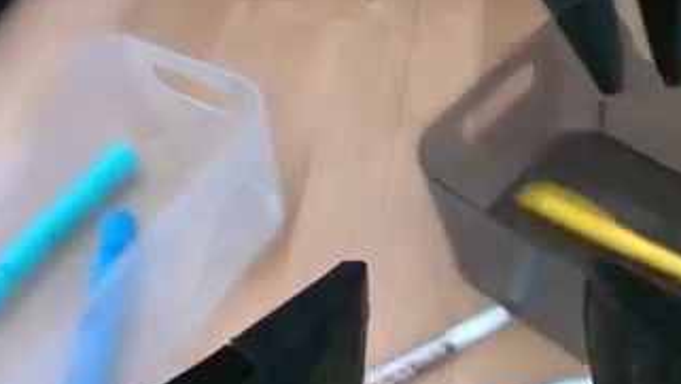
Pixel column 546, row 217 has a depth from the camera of 13.8in.
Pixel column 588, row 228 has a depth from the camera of 13.0in.
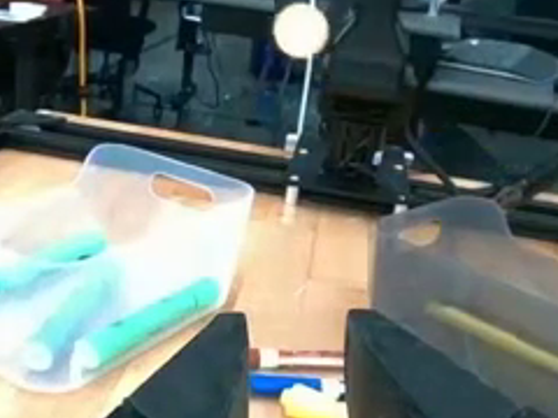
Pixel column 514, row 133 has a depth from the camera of 45.7in.
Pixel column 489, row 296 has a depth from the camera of 16.5in.
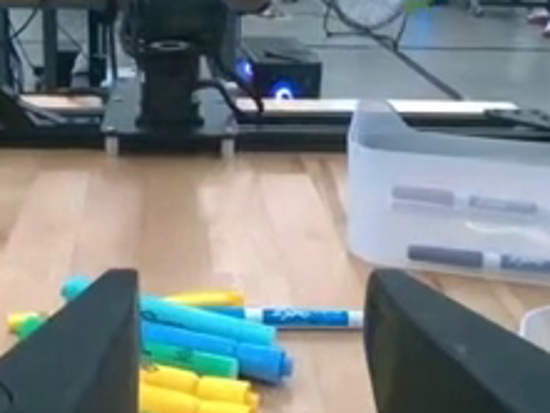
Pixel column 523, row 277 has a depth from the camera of 23.1in.
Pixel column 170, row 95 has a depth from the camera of 31.0in.
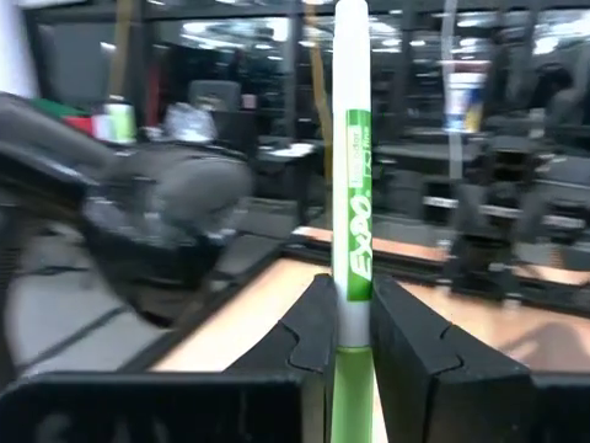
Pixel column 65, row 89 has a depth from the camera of 165.1in.
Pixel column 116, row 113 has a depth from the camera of 91.9in.
